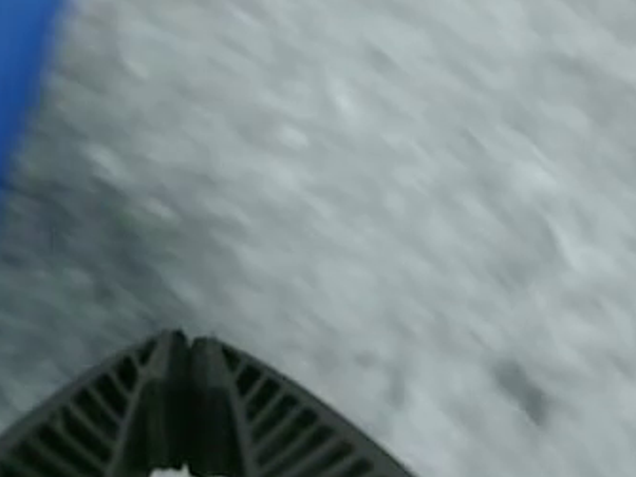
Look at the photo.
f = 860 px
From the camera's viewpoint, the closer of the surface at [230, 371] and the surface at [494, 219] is the surface at [230, 371].
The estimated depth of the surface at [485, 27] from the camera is 8 in.
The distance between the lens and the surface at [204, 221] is 7 in.
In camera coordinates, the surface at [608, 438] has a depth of 7 in.
